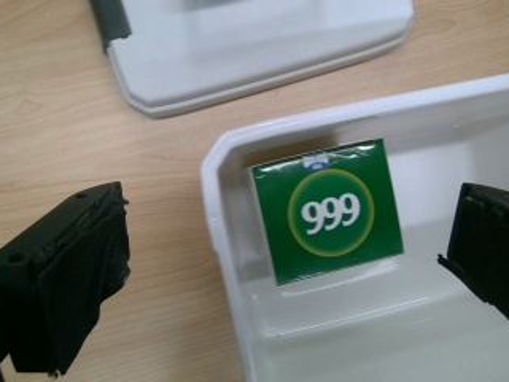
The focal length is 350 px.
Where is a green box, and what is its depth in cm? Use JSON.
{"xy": [326, 199], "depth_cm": 21.2}
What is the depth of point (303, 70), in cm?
27.2
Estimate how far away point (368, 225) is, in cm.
21.6
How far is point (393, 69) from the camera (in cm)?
29.6
